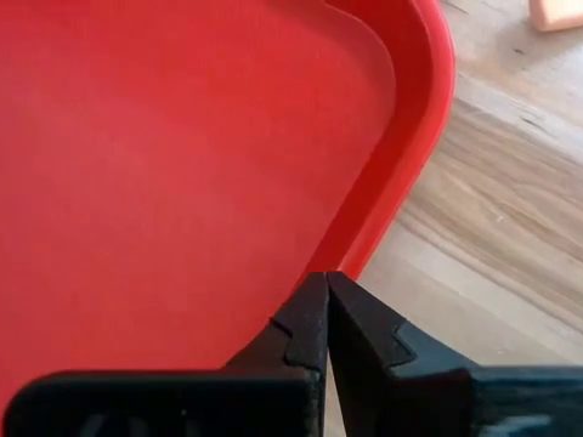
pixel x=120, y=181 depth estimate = 205mm.
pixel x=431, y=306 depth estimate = 180mm.
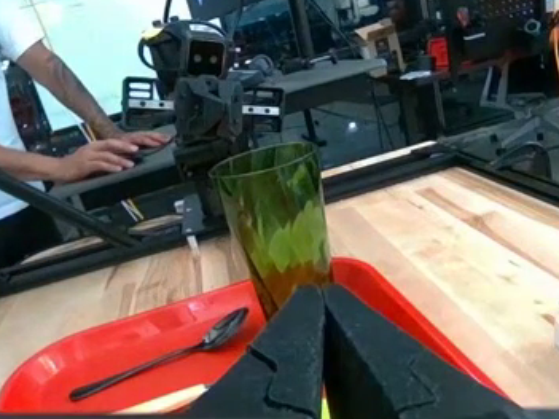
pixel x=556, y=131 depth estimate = 3674mm.
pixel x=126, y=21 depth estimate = 3540mm.
